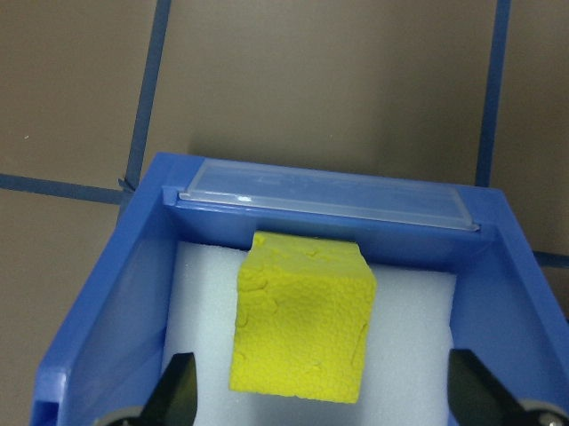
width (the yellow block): 6cm
